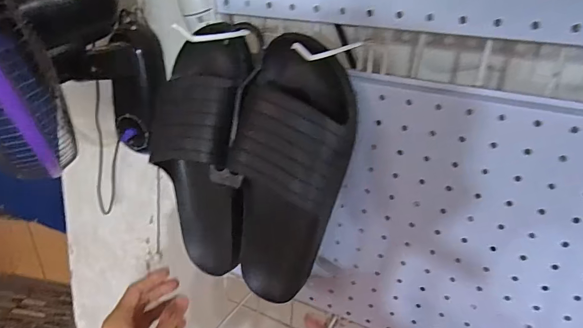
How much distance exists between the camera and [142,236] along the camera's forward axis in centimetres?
85.0

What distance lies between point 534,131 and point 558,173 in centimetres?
4.1

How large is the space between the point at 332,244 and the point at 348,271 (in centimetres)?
3.9

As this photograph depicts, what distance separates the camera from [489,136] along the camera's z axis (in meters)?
0.32

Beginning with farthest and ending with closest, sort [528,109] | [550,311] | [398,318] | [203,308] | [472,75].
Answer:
[203,308] → [472,75] → [398,318] → [550,311] → [528,109]

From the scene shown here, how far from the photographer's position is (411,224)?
386 millimetres

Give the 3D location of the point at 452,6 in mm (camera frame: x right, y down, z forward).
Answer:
(127, -125, 297)

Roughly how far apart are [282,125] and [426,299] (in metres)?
0.25

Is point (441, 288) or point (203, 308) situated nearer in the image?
point (441, 288)

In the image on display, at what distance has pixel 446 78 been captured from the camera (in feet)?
1.70

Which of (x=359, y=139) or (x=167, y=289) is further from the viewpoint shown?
(x=167, y=289)

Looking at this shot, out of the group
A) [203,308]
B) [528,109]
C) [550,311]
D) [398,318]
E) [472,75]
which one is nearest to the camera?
[528,109]

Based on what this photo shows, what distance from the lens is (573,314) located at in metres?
0.34

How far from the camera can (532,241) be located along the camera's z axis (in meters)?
0.34

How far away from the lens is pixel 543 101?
297 millimetres

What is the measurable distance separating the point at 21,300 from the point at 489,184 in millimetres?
1401

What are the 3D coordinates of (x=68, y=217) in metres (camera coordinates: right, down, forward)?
(-0.550, 0.131, 0.927)

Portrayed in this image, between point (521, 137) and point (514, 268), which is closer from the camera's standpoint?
point (521, 137)

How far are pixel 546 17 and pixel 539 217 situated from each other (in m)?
0.17

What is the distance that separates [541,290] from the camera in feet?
1.15

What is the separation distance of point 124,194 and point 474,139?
0.73m

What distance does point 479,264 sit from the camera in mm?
366

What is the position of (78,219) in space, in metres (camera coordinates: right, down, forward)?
(-0.522, 0.136, 0.921)
